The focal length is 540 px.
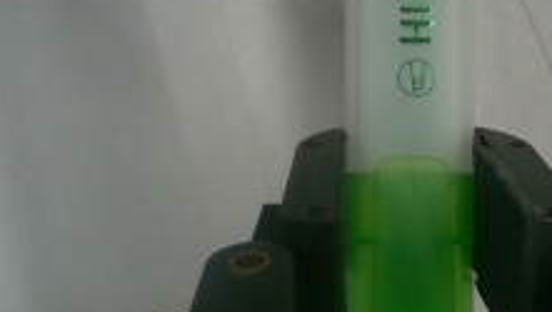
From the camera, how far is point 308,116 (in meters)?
0.163

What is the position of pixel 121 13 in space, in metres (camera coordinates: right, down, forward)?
(-0.048, -0.045, 0.181)

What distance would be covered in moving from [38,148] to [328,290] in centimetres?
12.7

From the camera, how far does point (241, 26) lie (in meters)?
0.173

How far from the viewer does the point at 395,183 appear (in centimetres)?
8.1

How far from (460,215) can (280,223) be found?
2.9cm

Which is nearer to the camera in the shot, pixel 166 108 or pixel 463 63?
pixel 463 63

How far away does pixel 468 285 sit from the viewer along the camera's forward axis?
0.081 metres

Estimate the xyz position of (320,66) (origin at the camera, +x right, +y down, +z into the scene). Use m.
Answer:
(0.014, -0.028, 0.166)

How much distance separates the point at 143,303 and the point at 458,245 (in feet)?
0.339

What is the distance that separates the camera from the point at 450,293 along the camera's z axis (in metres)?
0.079

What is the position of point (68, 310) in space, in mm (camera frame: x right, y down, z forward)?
(-56, 42, 160)

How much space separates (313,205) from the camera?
0.075 metres

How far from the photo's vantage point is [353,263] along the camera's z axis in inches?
3.26

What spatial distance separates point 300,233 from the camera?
0.238 ft

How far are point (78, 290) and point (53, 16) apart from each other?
8.7 centimetres

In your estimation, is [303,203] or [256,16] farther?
[256,16]

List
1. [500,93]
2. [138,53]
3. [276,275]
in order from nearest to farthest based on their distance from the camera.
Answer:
[276,275] → [500,93] → [138,53]

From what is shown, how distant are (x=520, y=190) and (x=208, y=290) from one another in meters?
0.043

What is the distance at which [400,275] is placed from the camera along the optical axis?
8.0 centimetres

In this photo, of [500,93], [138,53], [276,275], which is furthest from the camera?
[138,53]

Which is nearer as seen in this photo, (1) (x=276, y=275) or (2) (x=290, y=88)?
(1) (x=276, y=275)
